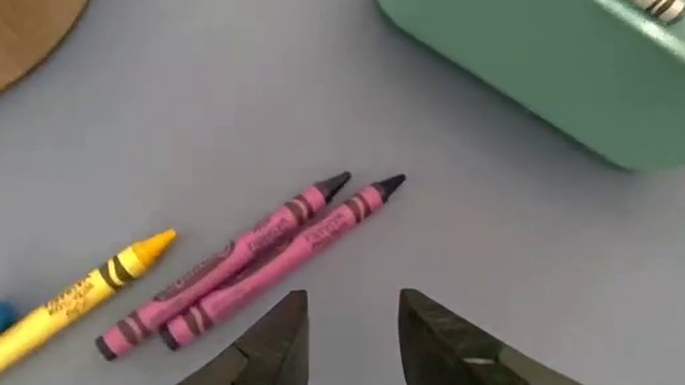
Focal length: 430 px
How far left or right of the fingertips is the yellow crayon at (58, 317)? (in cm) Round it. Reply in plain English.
The sideways correction needed to align the end effector with the yellow crayon at (58, 317) is 8 cm to the left.

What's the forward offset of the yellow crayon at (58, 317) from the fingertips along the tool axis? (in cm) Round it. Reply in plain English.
Along where the gripper points, the separation between its tips and the yellow crayon at (58, 317) is 1 cm.

